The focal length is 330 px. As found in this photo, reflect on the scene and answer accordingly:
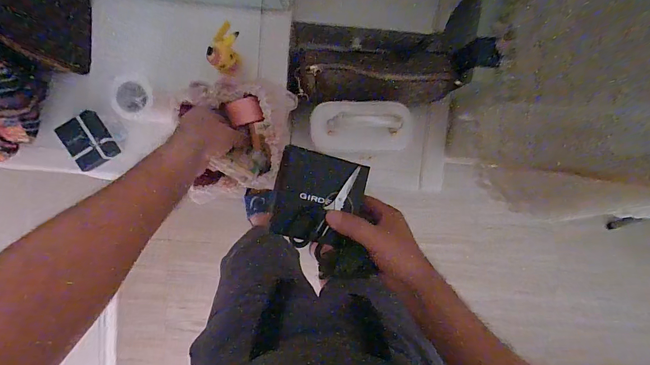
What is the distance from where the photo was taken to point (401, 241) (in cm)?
39.4

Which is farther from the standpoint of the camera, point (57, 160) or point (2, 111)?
point (57, 160)

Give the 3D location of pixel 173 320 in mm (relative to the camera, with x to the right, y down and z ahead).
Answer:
(-687, 627, 1474)

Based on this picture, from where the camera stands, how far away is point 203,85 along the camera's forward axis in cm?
45.8

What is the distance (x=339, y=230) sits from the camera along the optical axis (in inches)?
15.25

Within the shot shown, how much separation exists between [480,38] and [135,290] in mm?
1590

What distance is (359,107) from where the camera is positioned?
1.856 feet

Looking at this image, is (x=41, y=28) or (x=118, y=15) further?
(x=118, y=15)

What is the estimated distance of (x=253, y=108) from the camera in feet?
1.58

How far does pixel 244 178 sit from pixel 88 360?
150.0 centimetres

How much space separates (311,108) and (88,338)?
1.49 meters

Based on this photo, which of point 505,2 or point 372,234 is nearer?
point 372,234

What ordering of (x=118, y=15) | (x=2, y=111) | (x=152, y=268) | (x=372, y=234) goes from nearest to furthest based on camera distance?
(x=372, y=234) → (x=2, y=111) → (x=118, y=15) → (x=152, y=268)

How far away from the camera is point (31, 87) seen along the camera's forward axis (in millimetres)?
489

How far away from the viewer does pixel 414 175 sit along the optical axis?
728 mm

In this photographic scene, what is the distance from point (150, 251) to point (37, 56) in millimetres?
1114

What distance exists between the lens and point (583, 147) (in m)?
0.50

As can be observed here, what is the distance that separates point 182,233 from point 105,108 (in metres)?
1.01

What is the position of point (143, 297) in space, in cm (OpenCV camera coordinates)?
(-80.9, 51.1, 144.7)

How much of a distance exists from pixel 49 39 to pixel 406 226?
0.59 m

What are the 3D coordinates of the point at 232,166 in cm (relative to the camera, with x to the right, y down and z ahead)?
(-12.4, -2.2, 43.8)

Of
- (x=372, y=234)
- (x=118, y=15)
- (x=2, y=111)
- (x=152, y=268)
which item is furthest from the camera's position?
(x=152, y=268)

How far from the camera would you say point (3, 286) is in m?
0.24
